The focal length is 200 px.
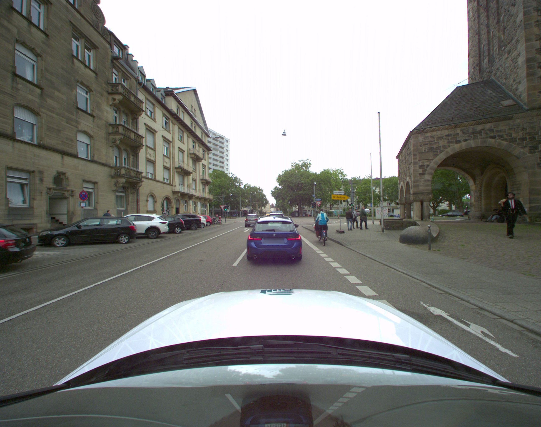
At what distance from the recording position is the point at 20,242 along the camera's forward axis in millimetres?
6041

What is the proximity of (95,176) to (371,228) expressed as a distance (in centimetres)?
2248

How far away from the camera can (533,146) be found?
11.4m

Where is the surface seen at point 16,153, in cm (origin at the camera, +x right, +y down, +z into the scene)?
(-1431, -322, 1122)

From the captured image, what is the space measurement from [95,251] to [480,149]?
22321 millimetres

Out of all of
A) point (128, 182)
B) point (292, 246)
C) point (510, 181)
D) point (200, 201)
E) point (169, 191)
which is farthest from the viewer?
point (200, 201)

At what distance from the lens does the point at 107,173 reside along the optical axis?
17.3 m

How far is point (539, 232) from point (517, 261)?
20.0ft

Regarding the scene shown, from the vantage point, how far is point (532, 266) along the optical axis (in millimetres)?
5053

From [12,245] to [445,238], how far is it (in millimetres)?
15393

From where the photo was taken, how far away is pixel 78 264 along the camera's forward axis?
6942mm

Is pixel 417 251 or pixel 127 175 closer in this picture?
pixel 417 251

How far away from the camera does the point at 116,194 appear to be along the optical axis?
18.6 meters

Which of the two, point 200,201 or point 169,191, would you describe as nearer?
point 169,191

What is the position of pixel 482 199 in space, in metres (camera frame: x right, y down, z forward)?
(16.61, -1.02, 16.12)

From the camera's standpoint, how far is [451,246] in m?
7.66

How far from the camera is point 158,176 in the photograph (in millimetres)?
25199

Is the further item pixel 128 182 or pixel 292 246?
pixel 128 182

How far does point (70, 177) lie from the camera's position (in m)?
14.2

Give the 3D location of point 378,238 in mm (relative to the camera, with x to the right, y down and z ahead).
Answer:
(5423, 1352, 10536)

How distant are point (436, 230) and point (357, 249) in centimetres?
485

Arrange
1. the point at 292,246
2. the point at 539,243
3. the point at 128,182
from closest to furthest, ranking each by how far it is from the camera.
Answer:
the point at 292,246, the point at 539,243, the point at 128,182

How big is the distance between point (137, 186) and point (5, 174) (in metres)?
9.35
